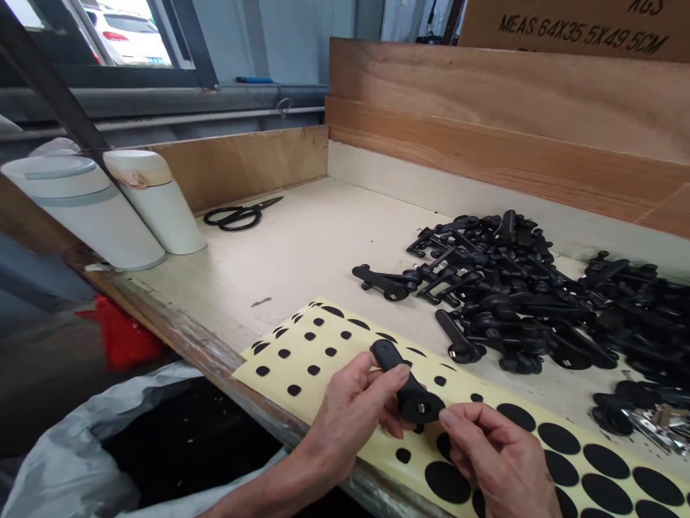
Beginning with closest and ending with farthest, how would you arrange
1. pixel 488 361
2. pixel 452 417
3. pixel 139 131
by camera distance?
pixel 452 417
pixel 488 361
pixel 139 131

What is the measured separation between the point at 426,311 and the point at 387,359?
0.488 ft

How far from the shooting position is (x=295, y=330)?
1.071ft

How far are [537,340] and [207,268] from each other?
0.479 meters

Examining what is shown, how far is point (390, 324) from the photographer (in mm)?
342

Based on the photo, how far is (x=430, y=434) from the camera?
231 millimetres

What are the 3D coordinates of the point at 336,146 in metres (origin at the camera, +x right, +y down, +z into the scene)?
(-0.020, -0.385, 0.698)

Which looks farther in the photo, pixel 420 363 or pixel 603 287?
pixel 603 287

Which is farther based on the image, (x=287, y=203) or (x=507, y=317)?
(x=287, y=203)

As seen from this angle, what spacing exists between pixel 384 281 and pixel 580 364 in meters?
0.278

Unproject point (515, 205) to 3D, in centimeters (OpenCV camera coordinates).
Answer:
(35.0, -14.5, 50.8)

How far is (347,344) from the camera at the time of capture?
308mm

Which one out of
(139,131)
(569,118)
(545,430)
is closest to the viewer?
(545,430)

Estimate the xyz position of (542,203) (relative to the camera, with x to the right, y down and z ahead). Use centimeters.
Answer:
(38.6, -14.3, 48.0)

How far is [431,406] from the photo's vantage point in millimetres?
210

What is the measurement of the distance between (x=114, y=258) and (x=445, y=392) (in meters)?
0.501

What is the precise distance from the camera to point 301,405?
0.250m

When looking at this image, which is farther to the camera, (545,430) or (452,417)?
(545,430)

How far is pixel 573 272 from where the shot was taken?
456mm

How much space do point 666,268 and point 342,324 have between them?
0.604 meters

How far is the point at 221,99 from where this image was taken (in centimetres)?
56.7

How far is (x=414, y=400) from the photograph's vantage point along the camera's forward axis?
0.695 ft

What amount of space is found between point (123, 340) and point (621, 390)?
0.886m
